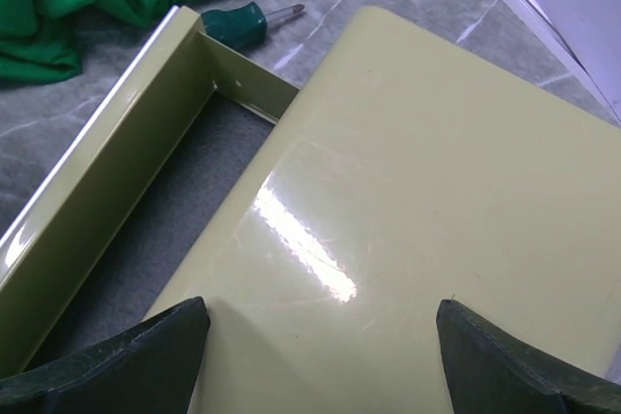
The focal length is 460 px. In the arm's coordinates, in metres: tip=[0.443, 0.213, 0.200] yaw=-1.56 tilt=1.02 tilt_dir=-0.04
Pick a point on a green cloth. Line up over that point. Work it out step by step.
Green cloth: at (26, 24)
Where the gripper would land: (318, 310)
Offset right in the image: about -0.198 m
Offset up in the image: about 0.196 m
Image right, in the arm's axes = (cos(yaw), sin(yaw)) = (cos(-1.56), sin(-1.56)) = (0.011, -1.000)
Image up, in the arm's axes = (-sin(yaw), cos(yaw)) = (1.000, 0.011)
Move = offset right * image right + offset up * image up = -0.198 * (0.011, -1.000) + 0.196 * (1.000, 0.011) = (0.194, 0.200) m
Target = tip + move = (0.443, 0.213) + (0.194, 0.200) = (0.637, 0.413) m
Length of the move = sqrt(0.194^2 + 0.200^2) = 0.279 m
Lined up before moving (within 0.02 m)? 0.279 >= 0.02, so no
